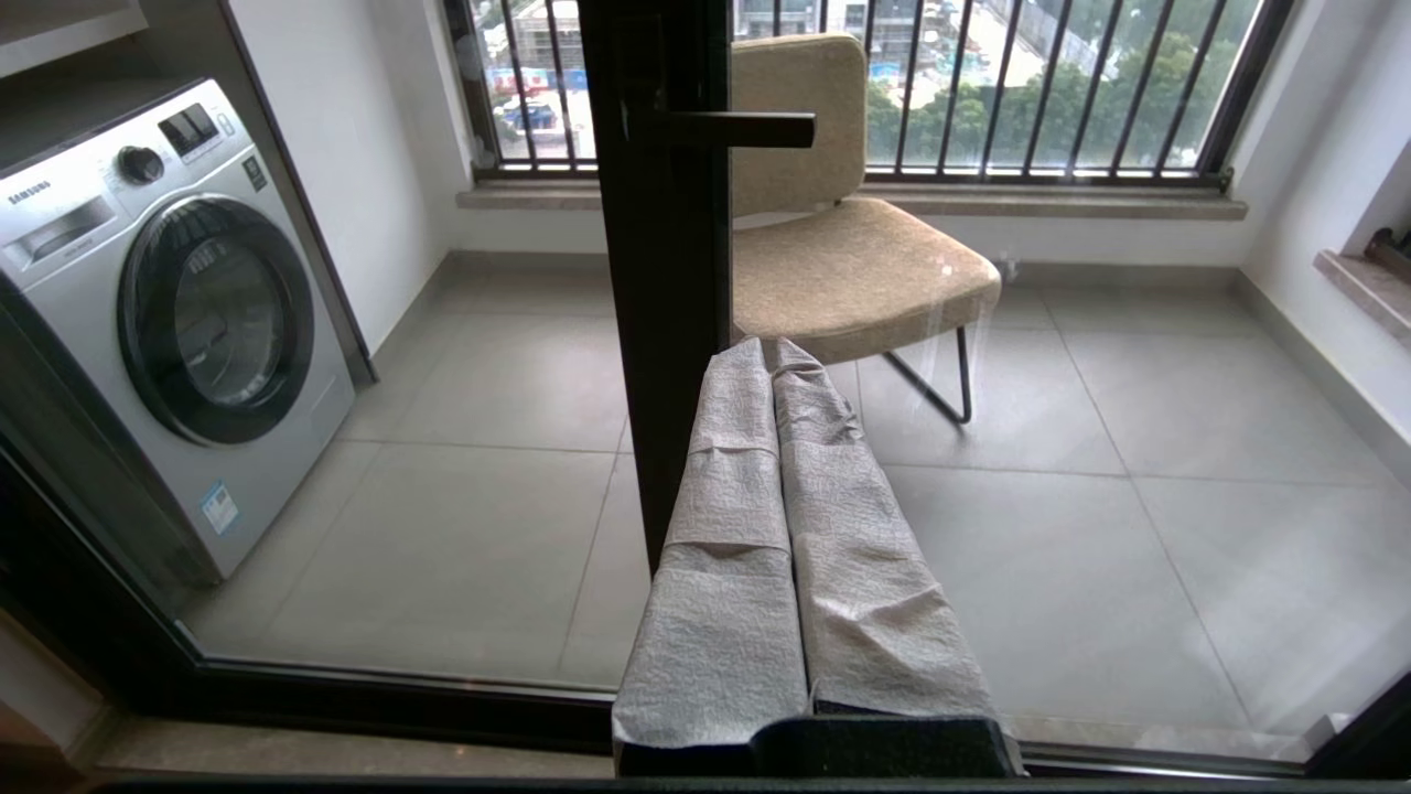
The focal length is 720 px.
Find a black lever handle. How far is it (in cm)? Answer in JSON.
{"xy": [702, 128], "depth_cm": 43.7}
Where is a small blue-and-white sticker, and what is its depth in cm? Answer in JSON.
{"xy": [217, 505], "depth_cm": 136.6}
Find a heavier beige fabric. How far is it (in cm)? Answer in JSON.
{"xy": [796, 73], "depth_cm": 160.4}
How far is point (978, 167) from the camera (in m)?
2.054
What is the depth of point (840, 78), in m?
1.644
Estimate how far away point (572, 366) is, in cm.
191.5
